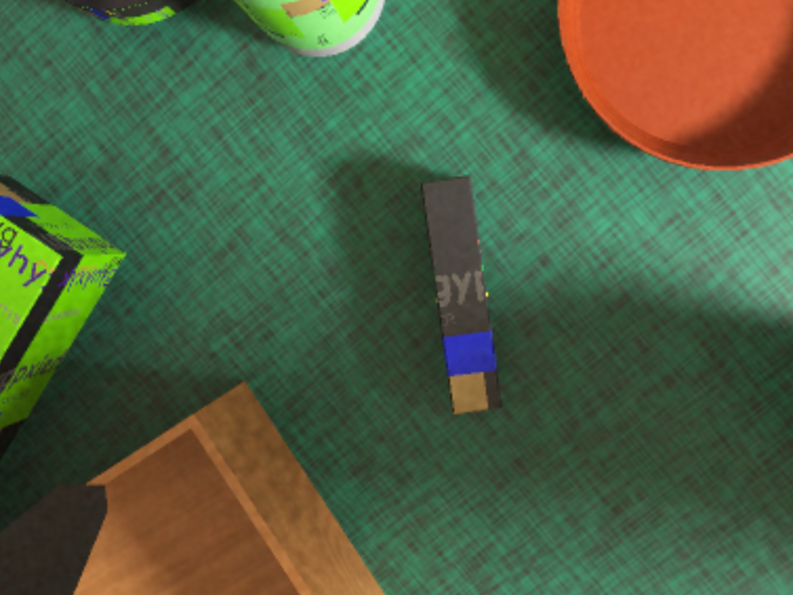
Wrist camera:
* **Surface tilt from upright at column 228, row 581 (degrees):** 90
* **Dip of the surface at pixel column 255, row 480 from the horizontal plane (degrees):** 90
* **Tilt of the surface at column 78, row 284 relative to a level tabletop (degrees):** 90
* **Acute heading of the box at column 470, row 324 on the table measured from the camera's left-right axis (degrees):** 82
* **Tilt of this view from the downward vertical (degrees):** 6
